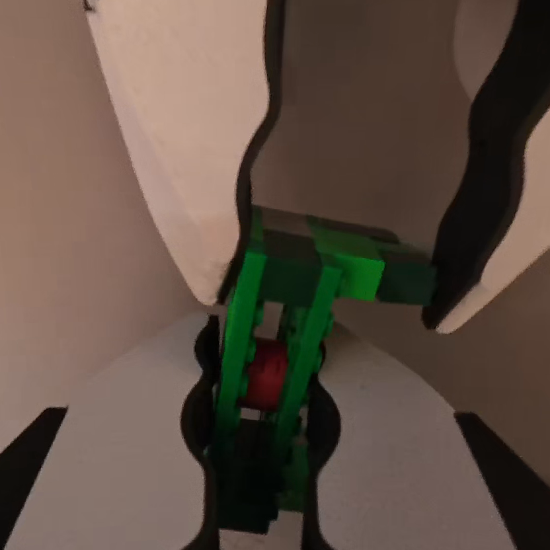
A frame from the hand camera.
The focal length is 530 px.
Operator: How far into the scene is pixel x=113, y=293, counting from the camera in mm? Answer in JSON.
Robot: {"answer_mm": 170}
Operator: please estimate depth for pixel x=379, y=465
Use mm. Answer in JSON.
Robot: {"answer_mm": 80}
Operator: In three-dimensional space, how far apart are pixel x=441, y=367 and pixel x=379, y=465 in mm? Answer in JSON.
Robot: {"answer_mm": 133}
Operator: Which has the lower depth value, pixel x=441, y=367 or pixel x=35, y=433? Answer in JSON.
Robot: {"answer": "pixel x=35, y=433"}
